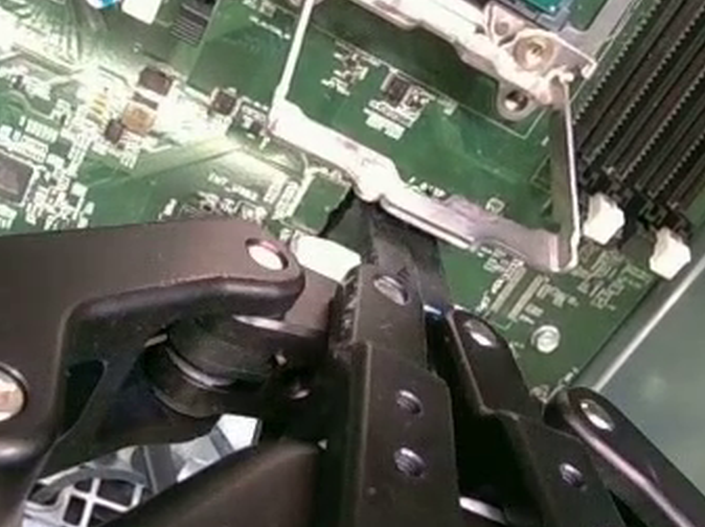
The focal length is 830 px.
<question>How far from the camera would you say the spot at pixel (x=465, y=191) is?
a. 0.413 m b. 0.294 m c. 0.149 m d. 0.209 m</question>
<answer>d.</answer>
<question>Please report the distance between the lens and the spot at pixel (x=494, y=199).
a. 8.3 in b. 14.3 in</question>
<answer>a.</answer>
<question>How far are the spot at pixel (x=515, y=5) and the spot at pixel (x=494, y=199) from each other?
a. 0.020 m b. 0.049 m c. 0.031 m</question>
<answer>b.</answer>
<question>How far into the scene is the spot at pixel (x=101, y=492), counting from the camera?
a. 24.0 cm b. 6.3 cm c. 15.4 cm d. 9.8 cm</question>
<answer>a.</answer>
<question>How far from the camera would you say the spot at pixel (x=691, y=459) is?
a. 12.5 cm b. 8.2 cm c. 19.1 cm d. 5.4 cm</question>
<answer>c.</answer>
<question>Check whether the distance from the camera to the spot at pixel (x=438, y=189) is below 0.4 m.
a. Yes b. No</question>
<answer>a.</answer>
